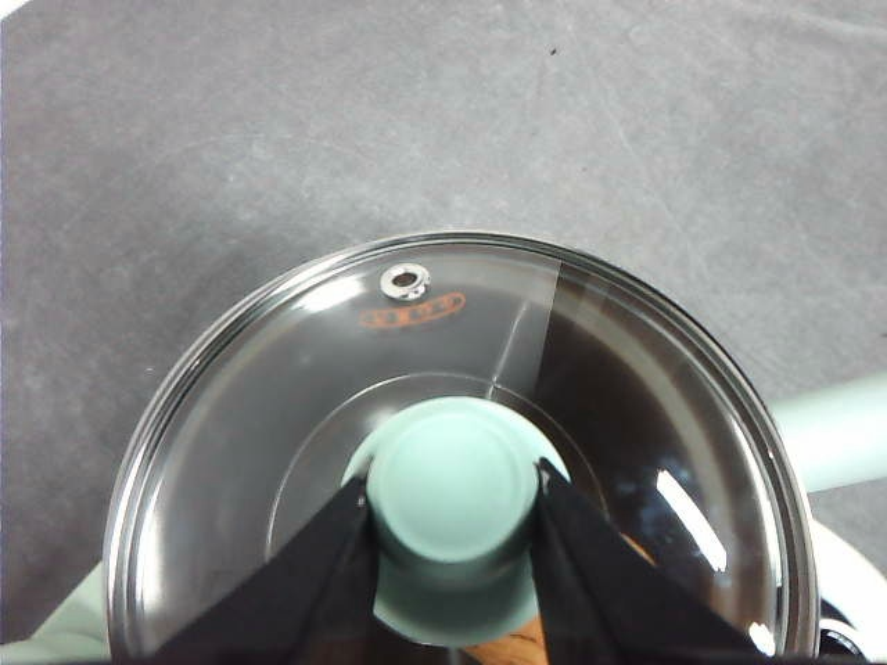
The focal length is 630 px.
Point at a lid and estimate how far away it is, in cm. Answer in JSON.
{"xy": [531, 326], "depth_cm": 17.9}
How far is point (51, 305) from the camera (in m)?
0.32
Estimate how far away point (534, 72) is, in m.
0.39
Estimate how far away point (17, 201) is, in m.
0.34
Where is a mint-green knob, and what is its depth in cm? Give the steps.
Pixel: (453, 481)
Edge pixels: (439, 398), (491, 638)
Size in pixels = √((491 - 439)² + (638 - 398)²) = 246 px
Physical size ≈ 4.6 cm
Depth = focal length · physical size / size in pixels = 630 · 4.6 / 246 = 11.8 cm
